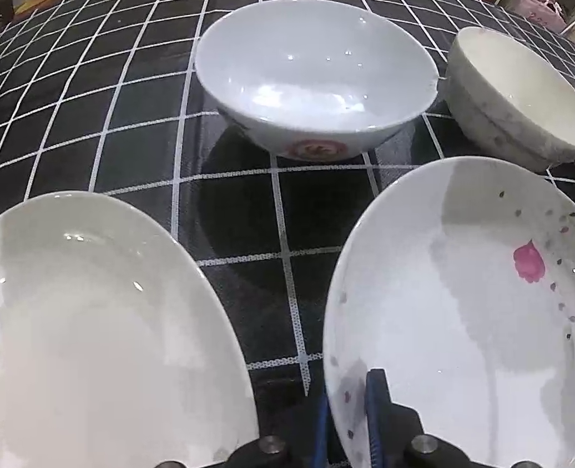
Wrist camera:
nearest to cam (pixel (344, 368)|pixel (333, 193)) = pixel (344, 368)
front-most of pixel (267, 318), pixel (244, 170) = pixel (267, 318)
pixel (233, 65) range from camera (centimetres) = 15.9
